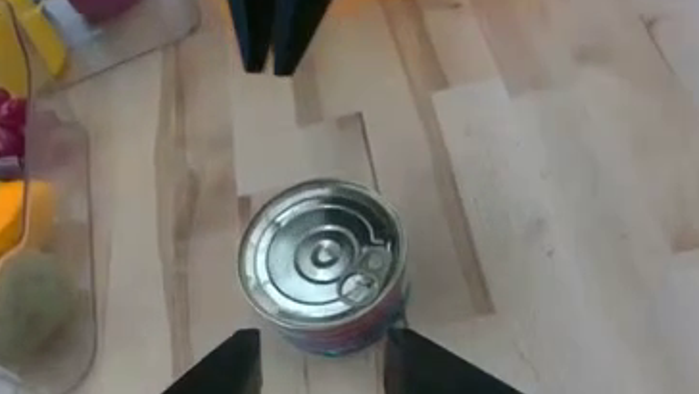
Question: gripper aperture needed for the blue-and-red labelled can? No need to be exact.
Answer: Around 81 mm.

